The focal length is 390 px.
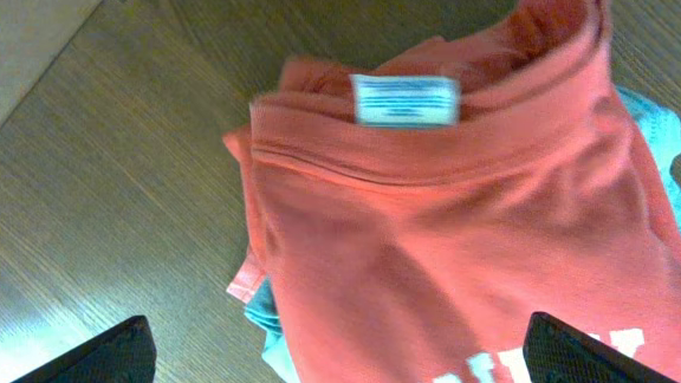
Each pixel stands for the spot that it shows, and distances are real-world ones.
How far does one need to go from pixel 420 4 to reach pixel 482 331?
202 mm

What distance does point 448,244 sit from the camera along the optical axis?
183 mm

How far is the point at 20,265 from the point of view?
27.4 cm

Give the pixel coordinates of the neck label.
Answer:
(404, 101)

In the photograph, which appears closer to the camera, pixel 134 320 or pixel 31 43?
pixel 134 320

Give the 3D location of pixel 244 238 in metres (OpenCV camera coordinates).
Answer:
(-0.065, 0.032, 0.260)

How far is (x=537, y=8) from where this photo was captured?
20.0cm

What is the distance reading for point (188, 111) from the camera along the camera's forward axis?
26.4cm

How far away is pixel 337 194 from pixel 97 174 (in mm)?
187

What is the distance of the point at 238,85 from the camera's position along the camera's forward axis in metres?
0.261

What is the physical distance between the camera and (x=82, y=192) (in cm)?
27.0

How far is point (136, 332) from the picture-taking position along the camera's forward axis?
87 millimetres

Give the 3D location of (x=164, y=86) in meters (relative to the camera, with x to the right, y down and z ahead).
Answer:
(-0.121, -0.072, 0.265)

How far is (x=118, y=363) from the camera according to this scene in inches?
3.13

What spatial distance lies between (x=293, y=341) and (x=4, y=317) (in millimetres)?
236

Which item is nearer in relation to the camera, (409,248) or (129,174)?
(409,248)

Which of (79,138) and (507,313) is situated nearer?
(507,313)

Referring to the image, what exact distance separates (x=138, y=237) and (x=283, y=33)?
0.171 metres
